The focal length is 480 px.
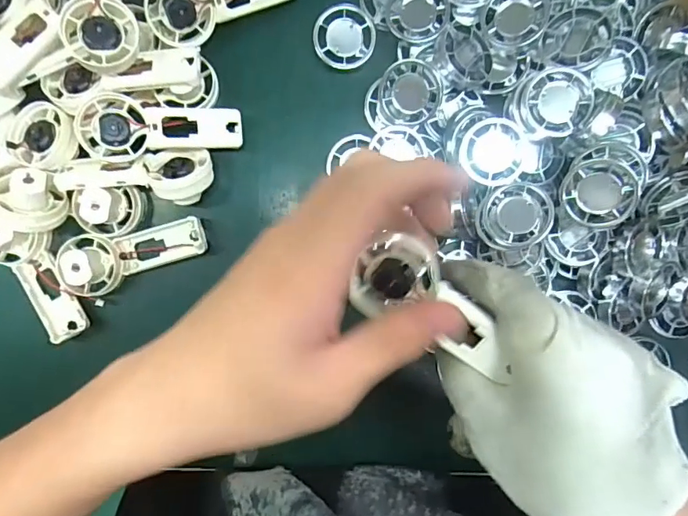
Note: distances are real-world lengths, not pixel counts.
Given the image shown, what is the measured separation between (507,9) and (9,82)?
0.966 feet

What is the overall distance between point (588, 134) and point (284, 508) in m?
0.267

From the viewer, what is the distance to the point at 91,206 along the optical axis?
287mm

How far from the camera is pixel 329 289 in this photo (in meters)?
0.170

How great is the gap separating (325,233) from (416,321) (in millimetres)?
48

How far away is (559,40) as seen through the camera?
284 millimetres

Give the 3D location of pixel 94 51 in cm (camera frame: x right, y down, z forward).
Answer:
(-13.6, -11.2, 26.3)

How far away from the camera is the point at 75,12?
0.858 ft

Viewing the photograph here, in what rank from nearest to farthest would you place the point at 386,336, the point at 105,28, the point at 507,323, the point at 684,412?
the point at 386,336
the point at 507,323
the point at 105,28
the point at 684,412

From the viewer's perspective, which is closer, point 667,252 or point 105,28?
point 105,28

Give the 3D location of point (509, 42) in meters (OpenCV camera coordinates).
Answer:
(0.103, -0.134, 0.300)

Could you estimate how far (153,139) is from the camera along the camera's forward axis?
0.941 feet

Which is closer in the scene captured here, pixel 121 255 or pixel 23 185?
pixel 23 185

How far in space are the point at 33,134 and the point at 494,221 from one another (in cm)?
27.9

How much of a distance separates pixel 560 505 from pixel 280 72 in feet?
0.924

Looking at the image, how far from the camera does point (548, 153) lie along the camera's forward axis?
11.64 inches

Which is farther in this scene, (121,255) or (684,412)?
(684,412)

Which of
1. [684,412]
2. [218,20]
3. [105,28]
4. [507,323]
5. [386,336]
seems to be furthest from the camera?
[684,412]

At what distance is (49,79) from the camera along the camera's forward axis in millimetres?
286

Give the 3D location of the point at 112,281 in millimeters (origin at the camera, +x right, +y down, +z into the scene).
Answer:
(-147, 15, 306)

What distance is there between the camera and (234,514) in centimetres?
30.0

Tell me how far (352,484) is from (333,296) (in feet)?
0.595

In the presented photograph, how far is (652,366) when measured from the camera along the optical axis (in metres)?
0.215
